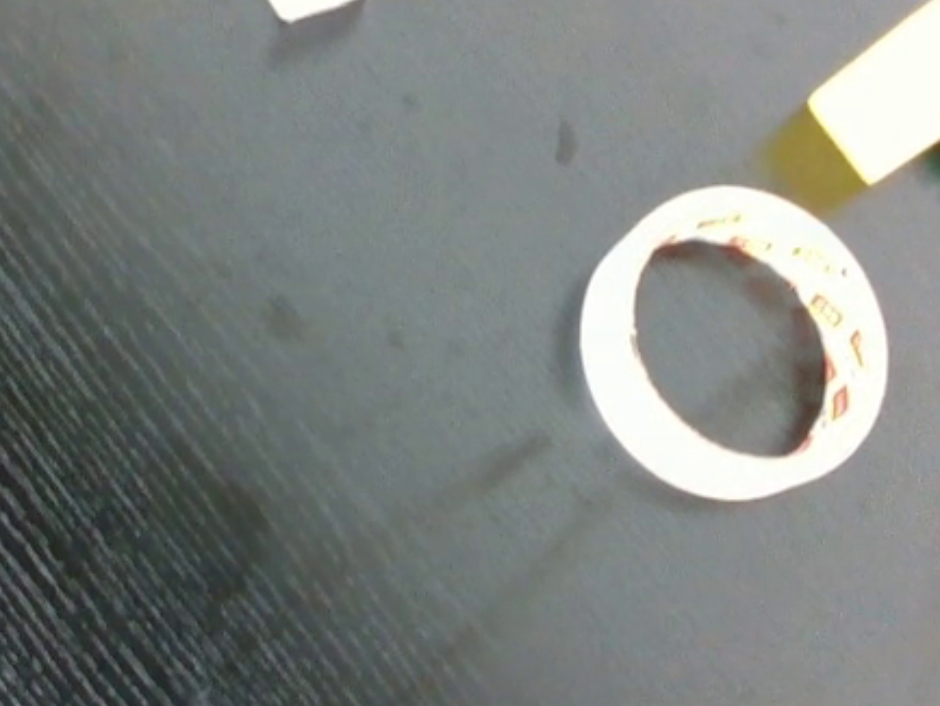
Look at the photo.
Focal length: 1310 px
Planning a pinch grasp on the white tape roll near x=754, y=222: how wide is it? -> 0.095 m.
